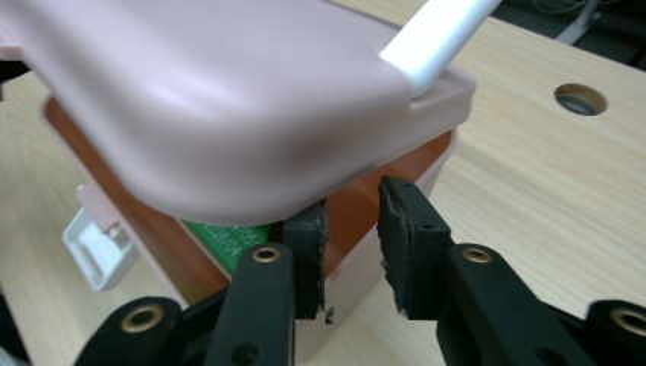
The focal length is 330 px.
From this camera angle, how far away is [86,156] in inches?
7.29

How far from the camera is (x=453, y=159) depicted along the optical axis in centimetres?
31.3

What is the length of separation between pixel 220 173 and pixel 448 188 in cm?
26.3

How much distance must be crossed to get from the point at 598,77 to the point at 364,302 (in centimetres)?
36.0

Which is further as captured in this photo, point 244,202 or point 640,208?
point 640,208

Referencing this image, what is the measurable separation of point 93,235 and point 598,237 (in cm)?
35.2

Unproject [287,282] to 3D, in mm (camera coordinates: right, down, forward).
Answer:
(-7, 19, 63)

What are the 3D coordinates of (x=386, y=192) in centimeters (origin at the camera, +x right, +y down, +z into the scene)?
(1.9, 0.3, 9.8)

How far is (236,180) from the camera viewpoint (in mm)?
72

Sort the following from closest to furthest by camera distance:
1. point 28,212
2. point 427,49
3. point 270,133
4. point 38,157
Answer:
point 270,133
point 427,49
point 28,212
point 38,157

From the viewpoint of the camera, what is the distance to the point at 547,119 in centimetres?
33.3

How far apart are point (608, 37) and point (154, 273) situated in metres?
1.823

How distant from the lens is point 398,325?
23.7 centimetres

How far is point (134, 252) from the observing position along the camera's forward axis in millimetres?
167

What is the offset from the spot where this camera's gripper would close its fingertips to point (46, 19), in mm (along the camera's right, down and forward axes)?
(-104, -63, 2)

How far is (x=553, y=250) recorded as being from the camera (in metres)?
0.258

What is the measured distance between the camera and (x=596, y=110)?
0.356 meters

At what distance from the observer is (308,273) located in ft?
0.256

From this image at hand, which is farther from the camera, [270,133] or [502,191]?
[502,191]

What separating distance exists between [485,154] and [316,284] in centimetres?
28.6

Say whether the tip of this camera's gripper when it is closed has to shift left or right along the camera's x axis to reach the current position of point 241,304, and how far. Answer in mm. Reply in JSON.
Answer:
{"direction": "left", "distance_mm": 23}

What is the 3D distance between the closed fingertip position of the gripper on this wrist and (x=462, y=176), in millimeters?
224

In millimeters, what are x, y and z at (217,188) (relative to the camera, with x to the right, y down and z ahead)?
(-23, 1, 72)

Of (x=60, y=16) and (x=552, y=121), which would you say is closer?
(x=60, y=16)

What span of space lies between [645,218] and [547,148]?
90 millimetres

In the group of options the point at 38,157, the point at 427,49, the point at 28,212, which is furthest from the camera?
the point at 38,157

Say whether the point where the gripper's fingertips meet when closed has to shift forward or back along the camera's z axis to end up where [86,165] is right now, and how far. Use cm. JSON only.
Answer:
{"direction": "forward", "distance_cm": 6.4}
